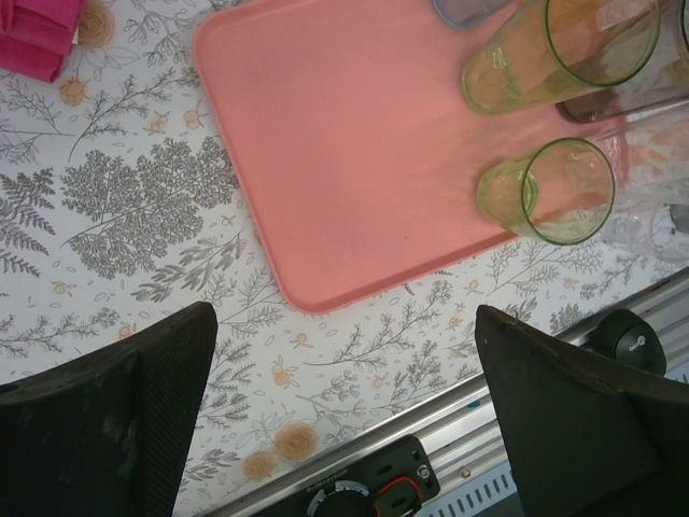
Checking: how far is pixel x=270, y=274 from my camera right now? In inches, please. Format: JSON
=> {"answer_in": 15.1}
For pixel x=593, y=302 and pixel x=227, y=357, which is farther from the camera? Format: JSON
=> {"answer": "pixel x=593, y=302"}
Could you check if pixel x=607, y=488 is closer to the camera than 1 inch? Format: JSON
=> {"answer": false}
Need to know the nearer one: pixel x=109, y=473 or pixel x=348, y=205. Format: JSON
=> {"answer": "pixel x=109, y=473"}
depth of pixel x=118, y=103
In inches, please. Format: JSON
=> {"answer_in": 13.6}
